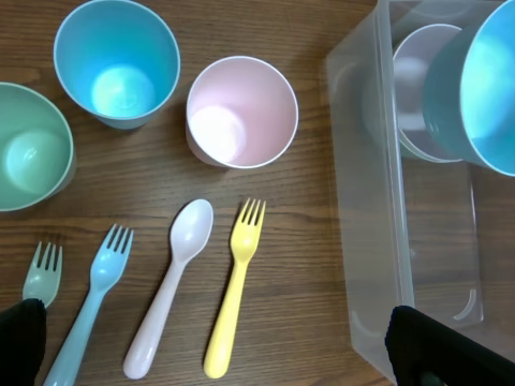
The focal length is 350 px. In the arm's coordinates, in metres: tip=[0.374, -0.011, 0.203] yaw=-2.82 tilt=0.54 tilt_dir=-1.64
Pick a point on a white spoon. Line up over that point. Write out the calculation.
White spoon: at (192, 225)
Going straight down, the gripper lands at: (163, 241)
Offset right in the image ≈ 0.022 m
Offset up in the image ≈ 0.014 m
Image right, in the arm's axes = (cos(yaw), sin(yaw)) = (cos(-2.82), sin(-2.82)) = (-0.949, -0.316)
Image up, in the arm's axes = (-sin(yaw), cos(yaw)) = (0.316, -0.949)
Move = offset right × image right + offset up × image up = 0.022 × (-0.949, -0.316) + 0.014 × (0.316, -0.949) = (-0.016, -0.020) m
Goal = tip + move = (0.374, -0.011) + (-0.016, -0.020) = (0.358, -0.031) m
Distance to move = √((-0.016)² + (-0.020)²) = 0.026 m
Lined up before moving (within 0.02 m)? 0.026 ≥ 0.02, so no
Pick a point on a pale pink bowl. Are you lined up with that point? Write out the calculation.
Pale pink bowl: at (243, 108)
Going straight down, the gripper lands at: (163, 241)
Offset right in the image ≈ 0.063 m
Offset up in the image ≈ 0.114 m
Image right, in the arm's axes = (cos(yaw), sin(yaw)) = (cos(-2.82), sin(-2.82)) = (-0.949, -0.316)
Image up, in the arm's axes = (-sin(yaw), cos(yaw)) = (0.316, -0.949)
Move = offset right × image right + offset up × image up = 0.063 × (-0.949, -0.316) + 0.114 × (0.316, -0.949) = (-0.024, -0.128) m
Goal = tip + move = (0.374, -0.011) + (-0.024, -0.128) = (0.350, -0.139) m
Distance to move = √((-0.024)² + (-0.128)²) = 0.130 m
Lined up (within 0.02 m)? 0.130 ≥ 0.02, so no
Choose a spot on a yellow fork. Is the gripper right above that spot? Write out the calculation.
Yellow fork: at (250, 220)
Going straight down, the gripper lands at: (163, 241)
Offset right in the image ≈ 0.077 m
Offset up in the image ≈ 0.018 m
Image right, in the arm's axes = (cos(yaw), sin(yaw)) = (cos(-2.82), sin(-2.82)) = (-0.949, -0.316)
Image up, in the arm's axes = (-sin(yaw), cos(yaw)) = (0.316, -0.949)
Move = offset right × image right + offset up × image up = 0.077 × (-0.949, -0.316) + 0.018 × (0.316, -0.949) = (-0.067, -0.041) m
Goal = tip + move = (0.374, -0.011) + (-0.067, -0.041) = (0.307, -0.052) m
Distance to move = √((-0.067)² + (-0.041)²) = 0.079 m
Lined up (within 0.02 m)? 0.079 ≥ 0.02, so no
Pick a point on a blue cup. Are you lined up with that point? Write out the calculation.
Blue cup: at (116, 49)
Going straight down, the gripper lands at: (163, 241)
Offset right in the image ≈ -0.041 m
Offset up in the image ≈ 0.151 m
Image right, in the arm's axes = (cos(yaw), sin(yaw)) = (cos(-2.82), sin(-2.82)) = (-0.949, -0.316)
Image up, in the arm's axes = (-sin(yaw), cos(yaw)) = (0.316, -0.949)
Move = offset right × image right + offset up × image up = -0.041 × (-0.949, -0.316) + 0.151 × (0.316, -0.949) = (0.087, -0.130) m
Goal = tip + move = (0.374, -0.011) + (0.087, -0.130) = (0.461, -0.141) m
Distance to move = √(0.087² + (-0.130)²) = 0.156 m
Lined up (within 0.02 m)? 0.156 ≥ 0.02, so no
